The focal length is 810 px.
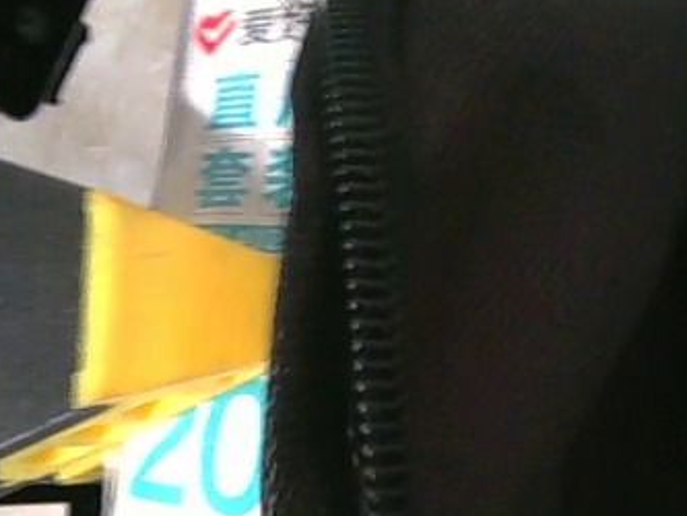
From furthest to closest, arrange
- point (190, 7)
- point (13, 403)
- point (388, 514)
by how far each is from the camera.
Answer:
point (190, 7) > point (13, 403) > point (388, 514)

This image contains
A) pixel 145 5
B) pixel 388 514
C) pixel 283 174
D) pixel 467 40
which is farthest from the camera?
pixel 145 5

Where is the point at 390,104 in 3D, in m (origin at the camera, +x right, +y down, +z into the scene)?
(0.005, -0.016, 0.087)

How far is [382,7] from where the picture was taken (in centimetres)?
9.5

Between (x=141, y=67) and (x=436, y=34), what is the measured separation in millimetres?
437

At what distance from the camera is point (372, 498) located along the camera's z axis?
0.227 ft

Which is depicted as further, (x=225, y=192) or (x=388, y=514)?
(x=225, y=192)

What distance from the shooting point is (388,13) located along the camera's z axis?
3.77 inches

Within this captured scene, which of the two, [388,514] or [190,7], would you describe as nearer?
[388,514]

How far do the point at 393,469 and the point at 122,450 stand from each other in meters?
0.094

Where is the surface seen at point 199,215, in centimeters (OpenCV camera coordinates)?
(-2.8, -0.8, 15.9)

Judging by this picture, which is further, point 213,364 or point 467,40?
point 213,364

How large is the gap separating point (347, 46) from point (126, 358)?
0.061 metres

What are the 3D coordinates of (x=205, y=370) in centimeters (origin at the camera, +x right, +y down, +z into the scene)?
(-2.2, 1.8, 12.9)

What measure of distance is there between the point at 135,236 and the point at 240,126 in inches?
1.56

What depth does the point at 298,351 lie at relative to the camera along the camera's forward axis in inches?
3.10

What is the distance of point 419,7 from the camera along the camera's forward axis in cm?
10.2

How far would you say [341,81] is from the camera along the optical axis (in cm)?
8.8

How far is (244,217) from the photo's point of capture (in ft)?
0.506

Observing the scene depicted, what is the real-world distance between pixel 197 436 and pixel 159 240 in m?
0.037

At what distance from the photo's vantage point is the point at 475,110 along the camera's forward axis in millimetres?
103

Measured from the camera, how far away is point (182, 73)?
171 mm
